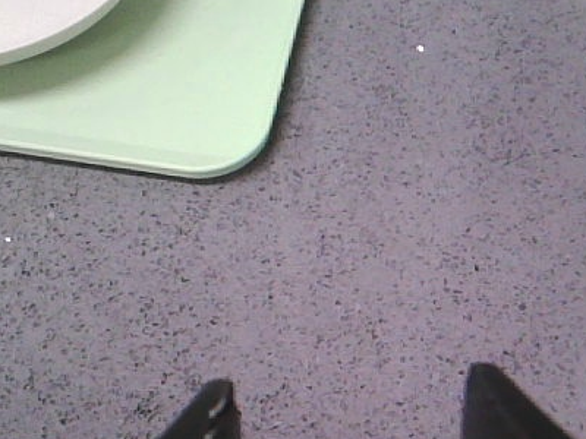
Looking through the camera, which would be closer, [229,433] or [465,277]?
[229,433]

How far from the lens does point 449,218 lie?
34.3 cm

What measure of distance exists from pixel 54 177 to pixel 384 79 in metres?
0.177

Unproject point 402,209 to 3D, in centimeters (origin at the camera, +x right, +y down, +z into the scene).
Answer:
(5.3, -0.5, 34.6)

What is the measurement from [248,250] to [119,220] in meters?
0.063

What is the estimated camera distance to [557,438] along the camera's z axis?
0.290ft

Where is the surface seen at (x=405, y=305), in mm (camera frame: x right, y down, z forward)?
(50, 38, 318)

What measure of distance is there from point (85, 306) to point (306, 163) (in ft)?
0.408

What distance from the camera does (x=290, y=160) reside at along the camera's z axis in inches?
14.33

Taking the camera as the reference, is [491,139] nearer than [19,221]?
No

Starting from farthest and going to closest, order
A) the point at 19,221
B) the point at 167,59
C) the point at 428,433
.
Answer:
1. the point at 167,59
2. the point at 19,221
3. the point at 428,433

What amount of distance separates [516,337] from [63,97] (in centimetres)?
25.7

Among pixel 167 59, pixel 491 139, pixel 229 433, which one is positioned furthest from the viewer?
pixel 167 59

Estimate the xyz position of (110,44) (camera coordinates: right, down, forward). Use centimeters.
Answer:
(-10.0, -9.6, 40.8)

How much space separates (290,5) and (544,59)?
0.485 feet

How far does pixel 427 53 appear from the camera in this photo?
40.4cm

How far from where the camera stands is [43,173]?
362mm

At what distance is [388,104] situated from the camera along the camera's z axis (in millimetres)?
384

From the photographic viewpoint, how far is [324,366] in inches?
11.92

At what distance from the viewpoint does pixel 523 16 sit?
16.53 inches

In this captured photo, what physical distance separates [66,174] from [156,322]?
9.5 cm

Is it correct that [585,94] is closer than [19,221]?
No

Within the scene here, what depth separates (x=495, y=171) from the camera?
0.358m
